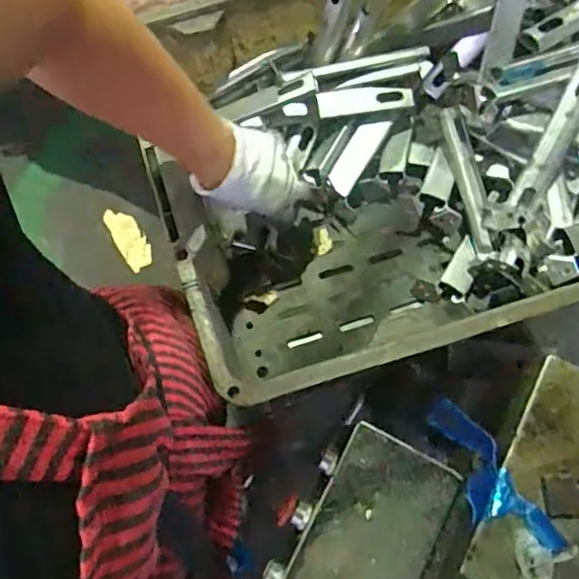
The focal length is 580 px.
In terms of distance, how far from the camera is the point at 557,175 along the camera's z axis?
589mm

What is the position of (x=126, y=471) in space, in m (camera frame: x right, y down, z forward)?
(-0.062, 0.068, 0.222)

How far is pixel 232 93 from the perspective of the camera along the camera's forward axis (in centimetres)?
65.1

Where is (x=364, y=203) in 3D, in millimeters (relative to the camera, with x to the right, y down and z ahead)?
(84, -98, 652)

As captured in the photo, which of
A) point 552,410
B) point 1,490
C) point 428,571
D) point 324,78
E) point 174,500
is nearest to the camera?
point 1,490

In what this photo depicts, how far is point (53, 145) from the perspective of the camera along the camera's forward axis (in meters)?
1.257

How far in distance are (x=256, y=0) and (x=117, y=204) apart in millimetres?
851

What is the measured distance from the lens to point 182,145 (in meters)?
0.430

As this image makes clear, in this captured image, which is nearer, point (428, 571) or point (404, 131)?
point (428, 571)

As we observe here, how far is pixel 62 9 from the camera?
11.73 inches

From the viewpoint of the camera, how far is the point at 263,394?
46.2cm

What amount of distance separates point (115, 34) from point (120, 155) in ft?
3.411

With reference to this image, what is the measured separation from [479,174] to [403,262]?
12.5 cm

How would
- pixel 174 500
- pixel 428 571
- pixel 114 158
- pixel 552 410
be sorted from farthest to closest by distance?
pixel 114 158 > pixel 428 571 > pixel 552 410 > pixel 174 500

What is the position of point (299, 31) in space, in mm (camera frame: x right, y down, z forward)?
(12, -291, 640)

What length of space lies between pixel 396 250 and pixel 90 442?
1.643ft

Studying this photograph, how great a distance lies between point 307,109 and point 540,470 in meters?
0.407

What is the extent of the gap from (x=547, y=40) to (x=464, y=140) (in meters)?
0.123

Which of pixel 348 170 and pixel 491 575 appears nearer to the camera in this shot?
pixel 491 575

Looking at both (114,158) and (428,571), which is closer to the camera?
(428,571)

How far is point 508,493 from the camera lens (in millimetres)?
431

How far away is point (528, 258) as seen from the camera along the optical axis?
1.941 feet

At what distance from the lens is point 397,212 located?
0.650 meters
